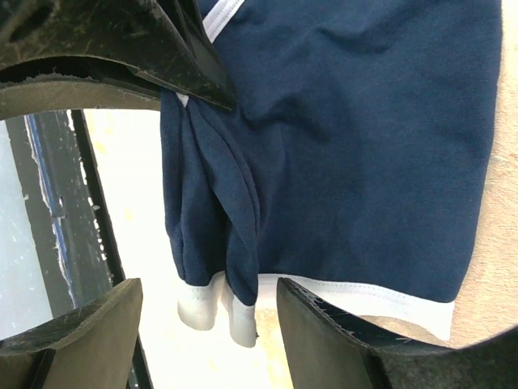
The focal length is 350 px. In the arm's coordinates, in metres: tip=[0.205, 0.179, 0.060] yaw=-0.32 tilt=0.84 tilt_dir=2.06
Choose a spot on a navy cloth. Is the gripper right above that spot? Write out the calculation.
Navy cloth: pixel (323, 181)
Going straight down, the gripper lands at: (206, 285)
Gap right in the picture ≈ 0.030 m
Gap up in the picture ≈ 0.040 m
Picture right, in the arm's axes = (cos(yaw), sin(yaw)) = (cos(-0.32), sin(-0.32)) = (0.949, -0.315)
Picture up, in the arm's axes = (-sin(yaw), cos(yaw)) = (0.315, 0.949)
Move = gap right × picture right + gap up × picture up = 0.030 × (0.949, -0.315) + 0.040 × (0.315, 0.949) = (0.041, 0.029) m
Goal = tip + move = (0.205, 0.179) + (0.041, 0.029) = (0.246, 0.208) m
Length of the move = √(0.041² + 0.029²) = 0.050 m
Lined up (within 0.02 m)? 0.050 ≥ 0.02, so no
